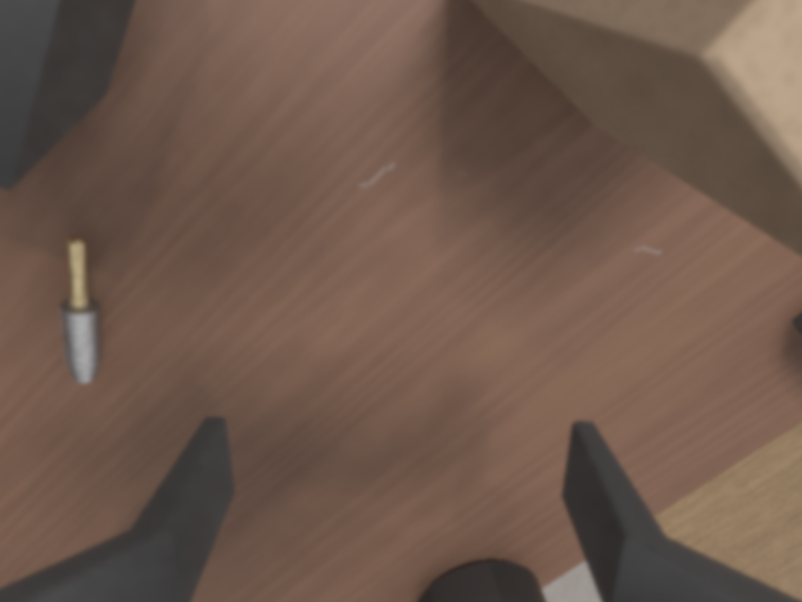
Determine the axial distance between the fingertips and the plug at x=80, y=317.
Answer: 31 millimeters.
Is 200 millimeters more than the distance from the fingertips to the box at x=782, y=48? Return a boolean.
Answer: True
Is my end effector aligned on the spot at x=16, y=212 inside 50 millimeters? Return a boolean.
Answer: False
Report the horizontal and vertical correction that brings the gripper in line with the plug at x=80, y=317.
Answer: 75 millimeters left, 17 millimeters up.
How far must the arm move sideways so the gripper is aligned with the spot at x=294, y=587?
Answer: 40 millimeters left.
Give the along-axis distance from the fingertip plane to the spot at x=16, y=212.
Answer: 33 millimeters.
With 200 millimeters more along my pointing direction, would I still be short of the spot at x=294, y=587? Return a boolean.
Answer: False
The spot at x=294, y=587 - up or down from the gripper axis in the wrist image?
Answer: Down.
